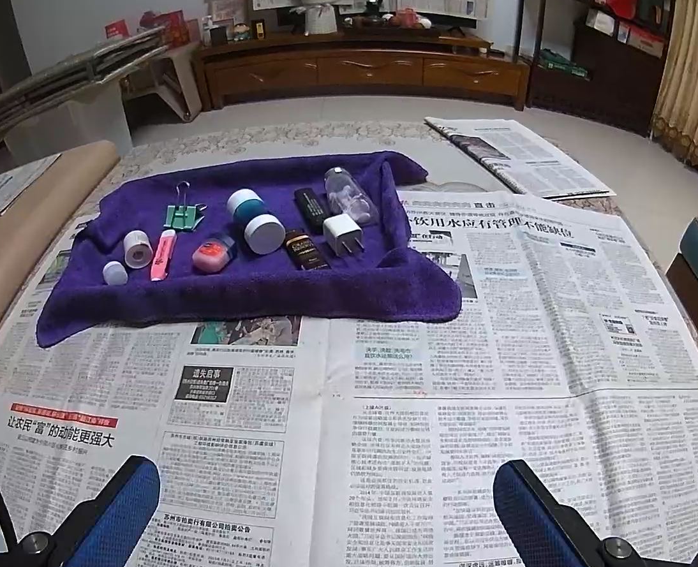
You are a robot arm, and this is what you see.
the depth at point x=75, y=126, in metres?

1.185 m.

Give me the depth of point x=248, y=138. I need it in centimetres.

60.3 cm.

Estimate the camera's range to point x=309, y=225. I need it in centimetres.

39.9 cm.

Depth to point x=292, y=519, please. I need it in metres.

0.201 m.

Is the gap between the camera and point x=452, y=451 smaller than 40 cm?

Yes.

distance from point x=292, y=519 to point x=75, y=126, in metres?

1.624 m.

